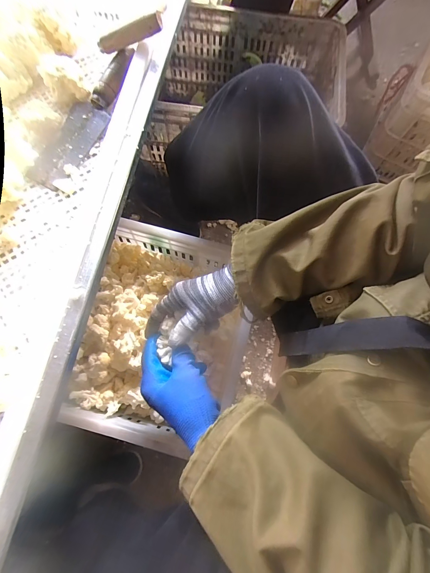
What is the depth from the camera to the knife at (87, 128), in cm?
37.9
